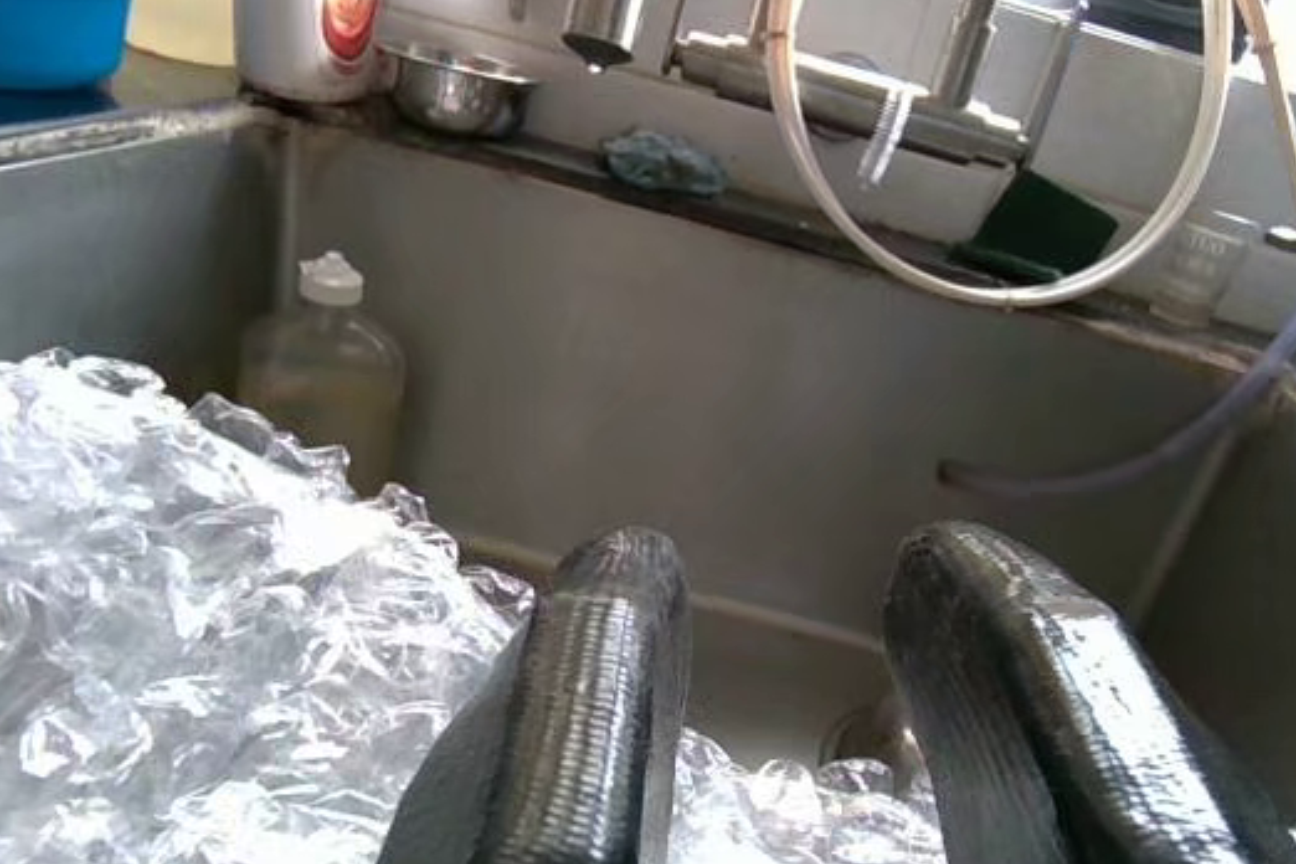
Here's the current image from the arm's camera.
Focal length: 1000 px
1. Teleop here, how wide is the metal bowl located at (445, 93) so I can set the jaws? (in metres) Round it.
Looks like 0.04 metres.
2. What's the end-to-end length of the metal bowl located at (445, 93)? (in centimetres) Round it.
It comes to about 7 centimetres.
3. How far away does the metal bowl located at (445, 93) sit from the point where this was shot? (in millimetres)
It's about 505 millimetres away.
